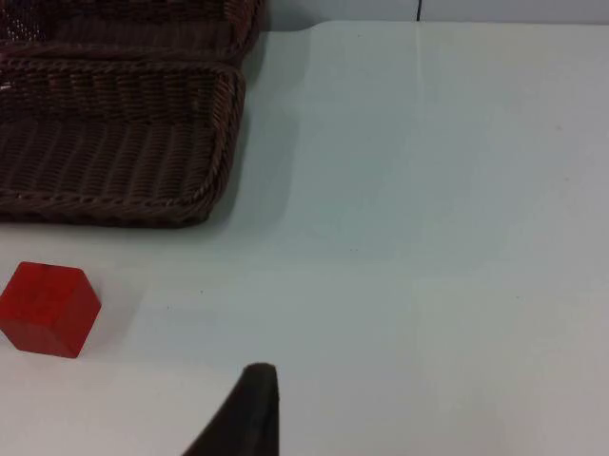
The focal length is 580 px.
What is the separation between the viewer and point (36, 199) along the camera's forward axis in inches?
17.90

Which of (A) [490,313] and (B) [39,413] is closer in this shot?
(B) [39,413]

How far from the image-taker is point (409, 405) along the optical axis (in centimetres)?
40.2

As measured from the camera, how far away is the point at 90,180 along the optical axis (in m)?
0.533

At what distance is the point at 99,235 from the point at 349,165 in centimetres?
23.8

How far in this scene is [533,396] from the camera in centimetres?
40.3

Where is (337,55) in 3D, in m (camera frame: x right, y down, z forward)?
(0.040, -0.220, 0.675)

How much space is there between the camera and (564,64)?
65.2cm

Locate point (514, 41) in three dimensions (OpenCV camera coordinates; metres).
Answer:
(0.246, -0.238, 0.683)

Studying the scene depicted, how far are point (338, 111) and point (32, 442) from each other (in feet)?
1.351

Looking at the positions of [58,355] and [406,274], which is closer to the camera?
[58,355]

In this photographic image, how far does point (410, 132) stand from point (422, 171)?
0.058 meters

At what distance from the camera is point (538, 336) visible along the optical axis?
1.420 feet

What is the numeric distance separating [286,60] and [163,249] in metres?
0.297

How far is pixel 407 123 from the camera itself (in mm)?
595

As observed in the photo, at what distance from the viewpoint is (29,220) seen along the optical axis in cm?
50.7

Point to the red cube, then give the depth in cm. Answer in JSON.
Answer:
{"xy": [48, 309], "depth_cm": 40.4}

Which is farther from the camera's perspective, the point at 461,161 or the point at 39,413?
the point at 461,161
